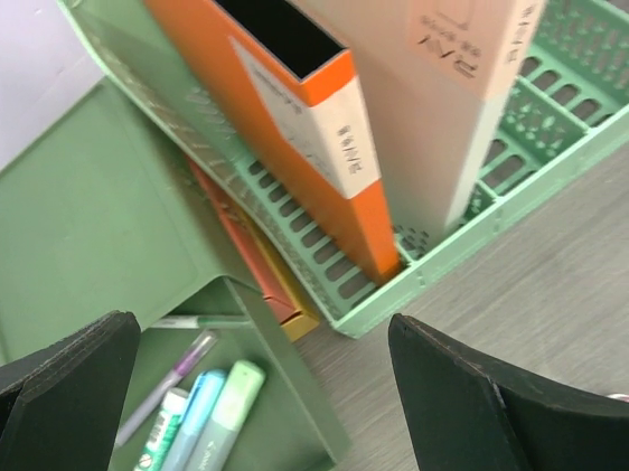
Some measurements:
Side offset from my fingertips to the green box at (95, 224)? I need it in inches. left by 4.7in
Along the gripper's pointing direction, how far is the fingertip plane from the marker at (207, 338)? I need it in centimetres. 9.0cm
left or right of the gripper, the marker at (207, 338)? left
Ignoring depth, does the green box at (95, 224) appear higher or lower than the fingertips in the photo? higher
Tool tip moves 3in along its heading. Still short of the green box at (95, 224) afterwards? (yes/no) yes
